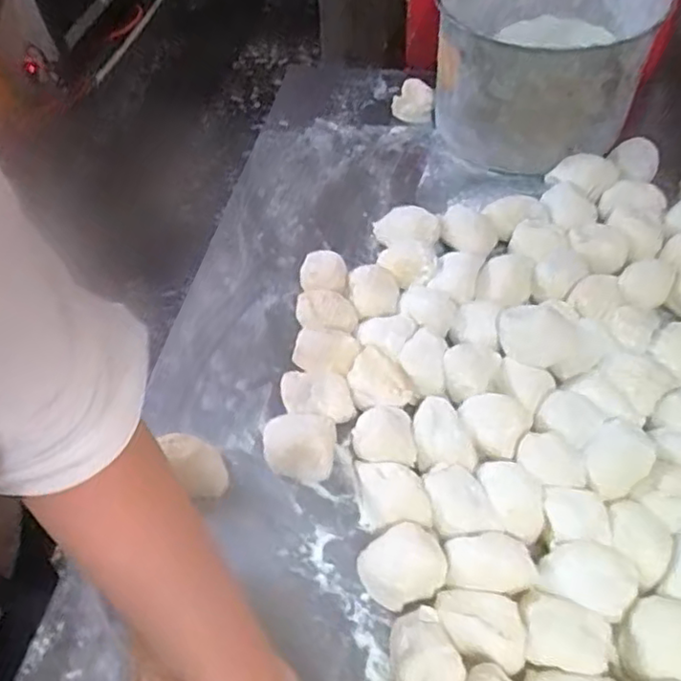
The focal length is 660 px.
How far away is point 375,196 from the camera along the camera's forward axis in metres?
0.687

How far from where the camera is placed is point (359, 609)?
44.0 centimetres

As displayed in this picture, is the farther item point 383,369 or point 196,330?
point 196,330

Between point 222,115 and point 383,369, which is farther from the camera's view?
point 222,115

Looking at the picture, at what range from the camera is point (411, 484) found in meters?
0.458

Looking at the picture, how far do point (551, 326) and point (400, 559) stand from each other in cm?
22.0

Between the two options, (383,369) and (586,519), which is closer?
(586,519)

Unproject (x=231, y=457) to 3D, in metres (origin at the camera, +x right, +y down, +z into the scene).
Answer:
(-0.086, 0.093, 0.515)

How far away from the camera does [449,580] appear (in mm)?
426

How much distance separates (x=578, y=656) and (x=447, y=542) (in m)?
0.099

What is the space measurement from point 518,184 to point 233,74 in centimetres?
199.3

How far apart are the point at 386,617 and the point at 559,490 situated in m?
0.143

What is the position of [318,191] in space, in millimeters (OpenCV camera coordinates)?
(-25, -161, 717)

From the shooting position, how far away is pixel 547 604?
41.2 cm

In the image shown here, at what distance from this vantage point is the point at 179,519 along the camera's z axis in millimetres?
333

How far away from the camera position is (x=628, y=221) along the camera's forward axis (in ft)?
1.966

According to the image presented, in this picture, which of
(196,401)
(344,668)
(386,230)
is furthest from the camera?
(386,230)

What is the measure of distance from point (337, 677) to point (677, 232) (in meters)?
0.461

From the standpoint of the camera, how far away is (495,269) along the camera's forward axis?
0.570 meters

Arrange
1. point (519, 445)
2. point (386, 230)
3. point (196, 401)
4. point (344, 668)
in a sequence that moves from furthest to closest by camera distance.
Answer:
point (386, 230)
point (196, 401)
point (519, 445)
point (344, 668)

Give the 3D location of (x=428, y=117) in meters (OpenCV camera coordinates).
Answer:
(0.098, -0.249, 0.747)

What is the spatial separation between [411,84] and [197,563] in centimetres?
61.6

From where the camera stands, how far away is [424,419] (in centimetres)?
48.6
